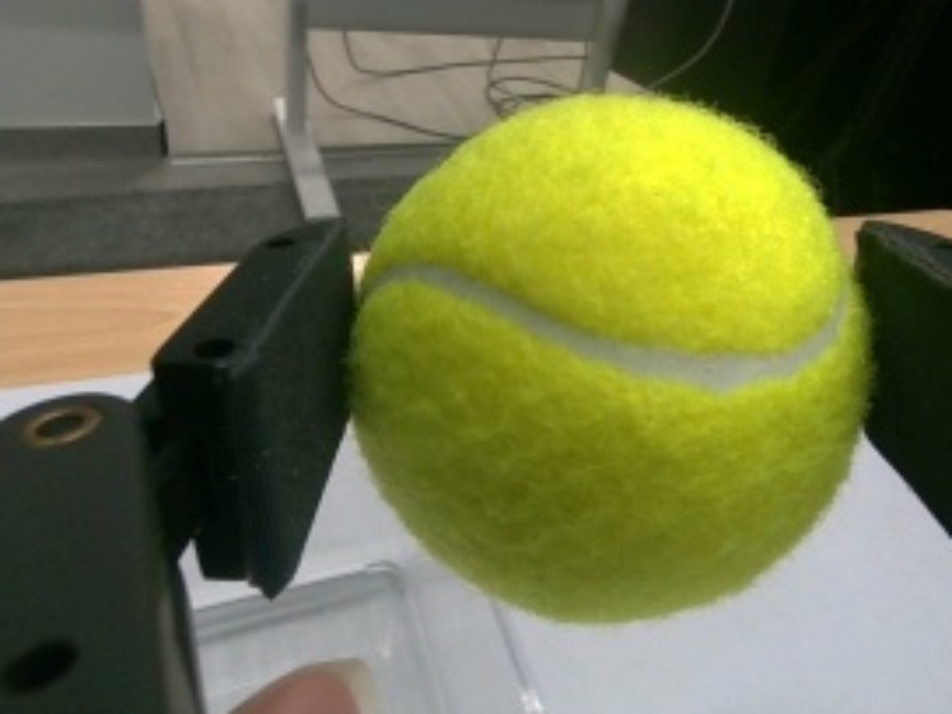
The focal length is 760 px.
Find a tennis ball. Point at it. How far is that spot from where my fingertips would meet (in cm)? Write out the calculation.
Where the fingertips would meet: pixel (586, 307), depth ≈ 10.8 cm
Tennis ball: pixel (610, 369), depth ≈ 6.5 cm
Ahead = object depth − fingertip depth = 6.5 − 10.8 = -4.3 cm
Right of the fingertips ≈ 0.0 cm
Down from the fingertips ≈ 0.7 cm
Total distance = √(ahead² + right² + down²) = √((-4.3)² + 0.0² + 0.7²) = 4.4 cm
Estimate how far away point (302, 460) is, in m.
0.082
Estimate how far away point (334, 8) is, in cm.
165.4
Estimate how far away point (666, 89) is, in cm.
215.4
